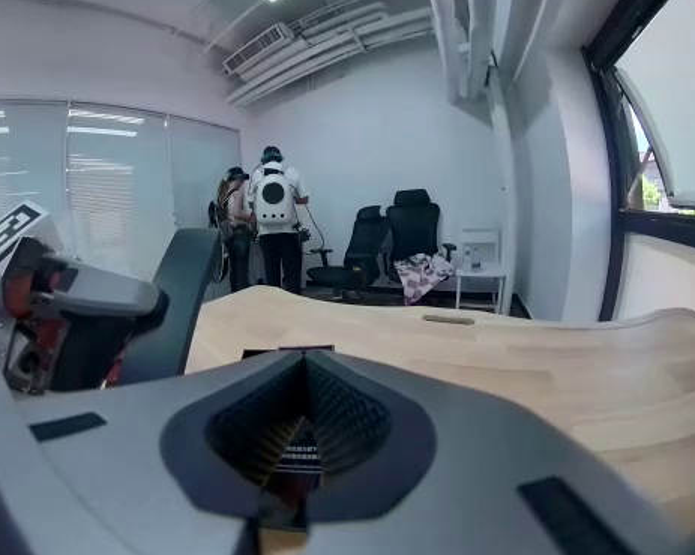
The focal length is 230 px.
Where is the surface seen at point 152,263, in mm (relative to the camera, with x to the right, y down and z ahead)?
(-2076, -86, 1902)

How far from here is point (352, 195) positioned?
252.0 cm

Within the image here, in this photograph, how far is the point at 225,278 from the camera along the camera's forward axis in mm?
2680

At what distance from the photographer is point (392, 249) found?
2.302 meters

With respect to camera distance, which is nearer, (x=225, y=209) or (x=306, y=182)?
(x=225, y=209)

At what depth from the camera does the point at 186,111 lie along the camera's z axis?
1.891 m

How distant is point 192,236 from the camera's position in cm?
16.1

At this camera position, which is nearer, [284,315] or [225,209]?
[284,315]

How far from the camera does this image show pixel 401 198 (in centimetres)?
222.5

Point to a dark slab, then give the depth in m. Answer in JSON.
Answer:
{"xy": [174, 296], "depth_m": 0.135}

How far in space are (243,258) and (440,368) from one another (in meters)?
2.514

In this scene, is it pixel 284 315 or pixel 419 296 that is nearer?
pixel 284 315

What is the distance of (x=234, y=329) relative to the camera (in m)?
0.524

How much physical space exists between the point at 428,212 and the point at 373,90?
1.523 metres

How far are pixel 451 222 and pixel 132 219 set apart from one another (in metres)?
3.270

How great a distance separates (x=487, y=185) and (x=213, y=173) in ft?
10.435

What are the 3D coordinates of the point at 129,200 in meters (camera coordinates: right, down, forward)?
(-2.196, -0.725, 1.578)

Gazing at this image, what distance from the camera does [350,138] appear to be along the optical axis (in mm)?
2340
